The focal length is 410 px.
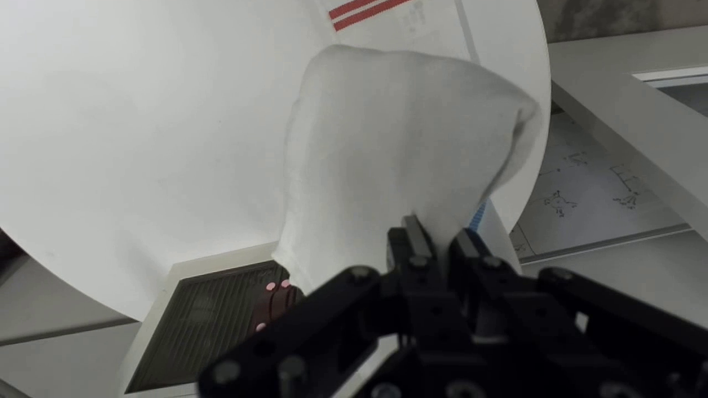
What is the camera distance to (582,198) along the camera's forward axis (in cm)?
100.9

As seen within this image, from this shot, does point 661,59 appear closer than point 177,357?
No

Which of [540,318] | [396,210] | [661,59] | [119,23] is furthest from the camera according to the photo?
[661,59]

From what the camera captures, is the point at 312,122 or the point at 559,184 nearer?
the point at 312,122

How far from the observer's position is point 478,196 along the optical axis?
5.70 inches

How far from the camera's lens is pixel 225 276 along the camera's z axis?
26.57 inches

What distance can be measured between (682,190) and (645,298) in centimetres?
25.8

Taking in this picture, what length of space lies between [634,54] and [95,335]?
160.5cm

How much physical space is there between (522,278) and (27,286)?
176.1 cm

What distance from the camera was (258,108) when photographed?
1.881ft

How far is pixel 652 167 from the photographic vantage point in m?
0.682

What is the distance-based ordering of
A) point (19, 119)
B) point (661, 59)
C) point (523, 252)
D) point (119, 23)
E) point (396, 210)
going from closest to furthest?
point (396, 210)
point (119, 23)
point (19, 119)
point (523, 252)
point (661, 59)

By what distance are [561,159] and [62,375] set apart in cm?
142.7

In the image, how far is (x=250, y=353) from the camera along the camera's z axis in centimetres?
9.0

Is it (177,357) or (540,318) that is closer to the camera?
(540,318)

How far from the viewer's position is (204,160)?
626 mm

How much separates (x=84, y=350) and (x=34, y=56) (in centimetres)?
81.3

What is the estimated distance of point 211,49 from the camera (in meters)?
0.528

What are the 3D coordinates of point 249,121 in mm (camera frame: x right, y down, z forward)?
(-150, -114, 586)

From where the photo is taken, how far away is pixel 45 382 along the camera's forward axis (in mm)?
1009

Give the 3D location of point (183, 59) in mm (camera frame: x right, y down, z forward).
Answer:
(-224, -186, 537)

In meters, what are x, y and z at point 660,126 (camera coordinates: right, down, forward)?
(0.581, -0.138, 0.767)

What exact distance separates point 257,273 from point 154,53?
0.351 meters
